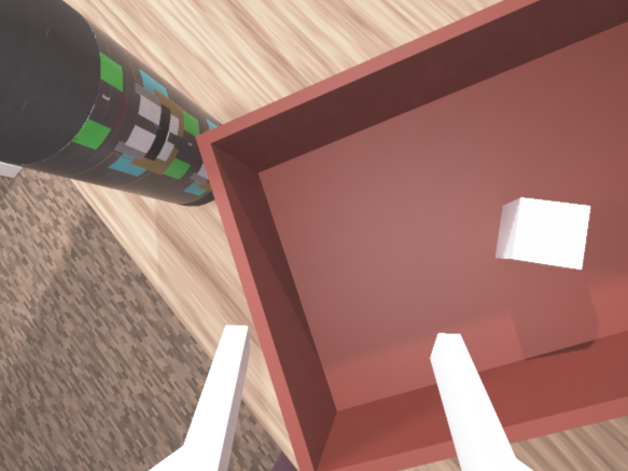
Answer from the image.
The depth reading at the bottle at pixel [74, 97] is 12.8 cm.
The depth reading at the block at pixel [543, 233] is 18.5 cm.
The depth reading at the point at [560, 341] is 20.9 cm.
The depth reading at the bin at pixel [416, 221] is 22.8 cm.
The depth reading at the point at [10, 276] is 124.4 cm.
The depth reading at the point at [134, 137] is 16.0 cm.
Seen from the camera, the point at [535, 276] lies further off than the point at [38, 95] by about 9.7 cm.
